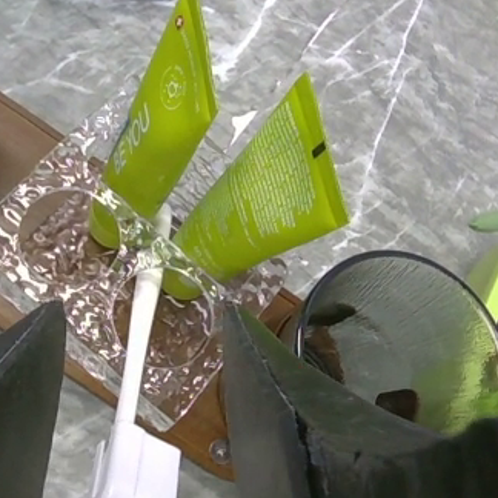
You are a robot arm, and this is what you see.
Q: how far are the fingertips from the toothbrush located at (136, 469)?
4.4cm

